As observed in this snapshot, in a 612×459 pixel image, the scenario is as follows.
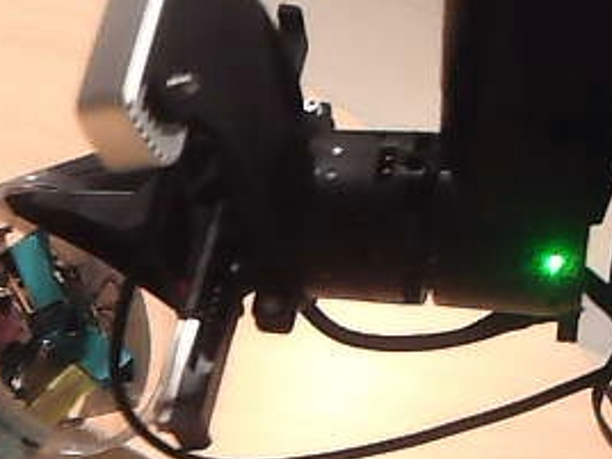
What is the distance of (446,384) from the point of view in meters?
0.633

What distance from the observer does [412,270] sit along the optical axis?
12.69 inches

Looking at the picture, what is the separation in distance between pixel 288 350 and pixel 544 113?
1.105 feet

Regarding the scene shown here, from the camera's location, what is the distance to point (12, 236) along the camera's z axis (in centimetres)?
36.4

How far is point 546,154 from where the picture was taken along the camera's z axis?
296 mm

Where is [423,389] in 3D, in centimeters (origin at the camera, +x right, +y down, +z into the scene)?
(7.1, 9.6, 62.1)

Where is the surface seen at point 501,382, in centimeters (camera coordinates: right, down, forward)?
(12.3, 9.6, 65.4)

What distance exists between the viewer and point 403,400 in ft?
1.988

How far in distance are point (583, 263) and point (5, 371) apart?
18.7cm

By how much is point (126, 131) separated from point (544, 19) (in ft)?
0.365

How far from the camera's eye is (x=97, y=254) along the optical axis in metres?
0.353

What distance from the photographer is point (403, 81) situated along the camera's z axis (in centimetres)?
261.5

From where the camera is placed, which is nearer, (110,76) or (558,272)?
(110,76)

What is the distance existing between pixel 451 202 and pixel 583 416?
386 millimetres

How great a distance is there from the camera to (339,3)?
2829 mm

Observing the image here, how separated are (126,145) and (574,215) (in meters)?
0.129

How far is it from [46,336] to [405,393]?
0.998ft

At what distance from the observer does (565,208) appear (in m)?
0.303

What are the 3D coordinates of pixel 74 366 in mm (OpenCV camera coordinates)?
(-81, 48, 356)

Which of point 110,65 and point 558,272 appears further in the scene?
point 558,272
